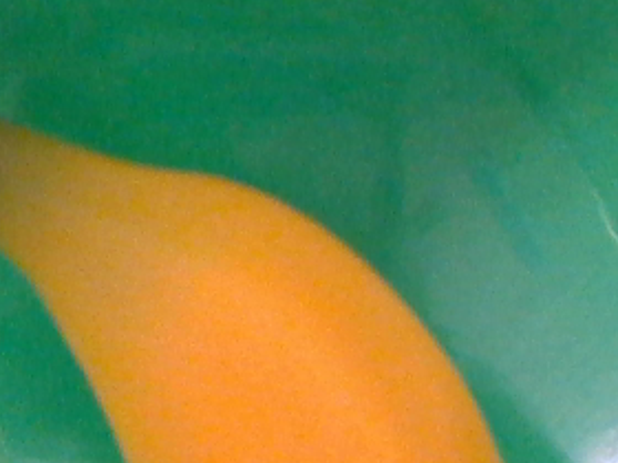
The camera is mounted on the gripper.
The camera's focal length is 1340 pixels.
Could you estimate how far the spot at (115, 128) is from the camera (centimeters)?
19.7 centimeters
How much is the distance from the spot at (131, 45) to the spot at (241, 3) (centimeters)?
1.7 centimeters
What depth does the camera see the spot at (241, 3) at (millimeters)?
197 millimeters
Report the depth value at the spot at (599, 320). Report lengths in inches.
8.2 inches
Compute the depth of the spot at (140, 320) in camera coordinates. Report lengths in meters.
0.124 meters
